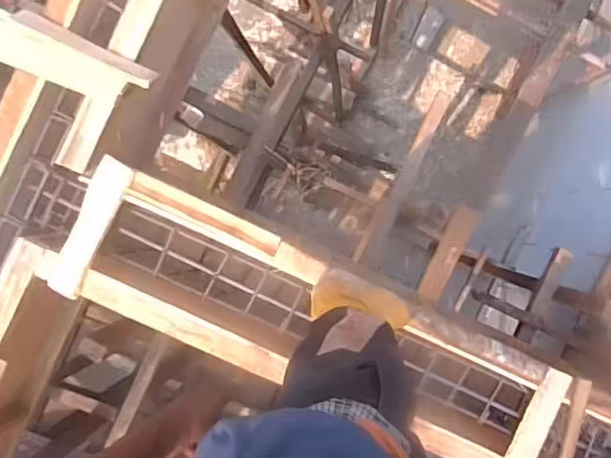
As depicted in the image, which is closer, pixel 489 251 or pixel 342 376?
pixel 342 376

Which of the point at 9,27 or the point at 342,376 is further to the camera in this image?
the point at 9,27

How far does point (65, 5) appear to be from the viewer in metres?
1.43

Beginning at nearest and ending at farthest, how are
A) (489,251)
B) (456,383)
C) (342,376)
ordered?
(342,376) → (456,383) → (489,251)

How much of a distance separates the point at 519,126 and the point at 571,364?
4.549 ft

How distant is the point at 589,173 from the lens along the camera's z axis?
2211mm

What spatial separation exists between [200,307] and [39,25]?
742mm

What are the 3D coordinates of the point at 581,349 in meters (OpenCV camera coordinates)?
(0.896, 0.393, 1.643)

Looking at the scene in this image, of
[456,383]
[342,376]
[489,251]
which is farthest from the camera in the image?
[489,251]

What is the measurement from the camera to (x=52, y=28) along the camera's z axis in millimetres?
1363

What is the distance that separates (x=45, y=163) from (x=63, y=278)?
288mm

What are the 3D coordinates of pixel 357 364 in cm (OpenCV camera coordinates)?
(6.5, 16.7, 66.1)

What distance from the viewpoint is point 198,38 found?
1704 millimetres

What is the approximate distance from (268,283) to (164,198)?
1.668ft

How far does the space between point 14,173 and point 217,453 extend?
1.20 meters

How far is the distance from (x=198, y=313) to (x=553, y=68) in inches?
82.79

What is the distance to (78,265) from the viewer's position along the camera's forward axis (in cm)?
140.0

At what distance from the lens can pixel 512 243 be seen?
264.4 centimetres

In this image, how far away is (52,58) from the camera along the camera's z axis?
1372 mm

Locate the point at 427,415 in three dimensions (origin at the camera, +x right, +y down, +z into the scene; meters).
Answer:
(0.317, 0.483, 1.361)

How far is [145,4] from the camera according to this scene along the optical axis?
1391 millimetres

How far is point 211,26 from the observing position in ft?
5.67
